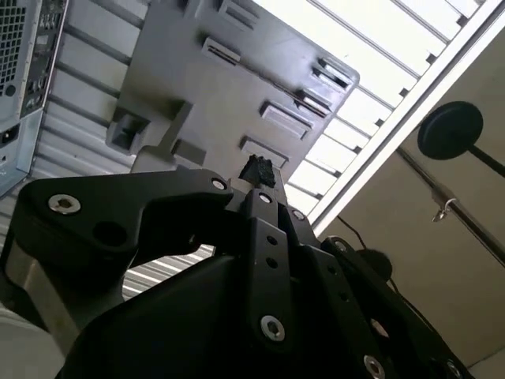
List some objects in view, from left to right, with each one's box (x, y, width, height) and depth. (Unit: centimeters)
1. gray plastic panel: [51, 69, 66, 51]; 34.2 cm
2. gray plastic panel: [58, 35, 70, 58]; 31.8 cm
3. gray plastic panel: [69, 0, 70, 57]; 29.8 cm
4. gray plastic panel: [118, 0, 241, 178]; 30.6 cm
5. metal pole: [397, 148, 108, 120]; 52.8 cm
6. metal pole: [468, 145, 37, 33]; 94.9 cm

